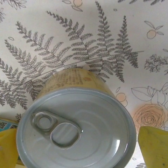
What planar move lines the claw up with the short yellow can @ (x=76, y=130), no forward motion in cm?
left 0.2 cm, then up 1.0 cm
